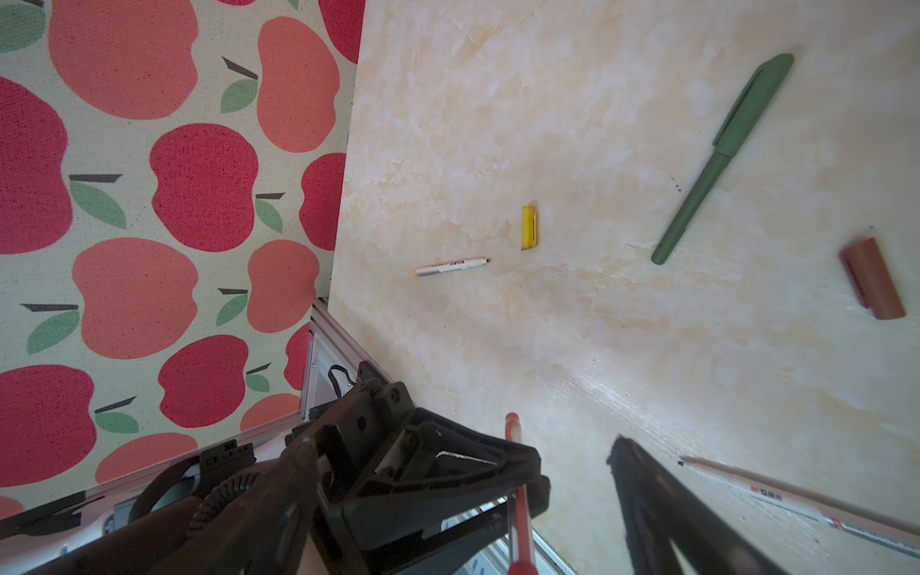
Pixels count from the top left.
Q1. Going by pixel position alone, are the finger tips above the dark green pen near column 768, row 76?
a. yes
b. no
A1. b. no

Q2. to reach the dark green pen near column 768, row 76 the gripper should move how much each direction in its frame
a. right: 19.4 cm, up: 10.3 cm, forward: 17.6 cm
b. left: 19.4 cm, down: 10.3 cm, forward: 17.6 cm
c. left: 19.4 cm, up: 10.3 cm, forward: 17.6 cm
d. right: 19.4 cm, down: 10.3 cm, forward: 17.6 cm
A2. a. right: 19.4 cm, up: 10.3 cm, forward: 17.6 cm

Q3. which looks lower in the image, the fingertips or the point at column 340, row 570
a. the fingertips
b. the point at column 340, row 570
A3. b. the point at column 340, row 570

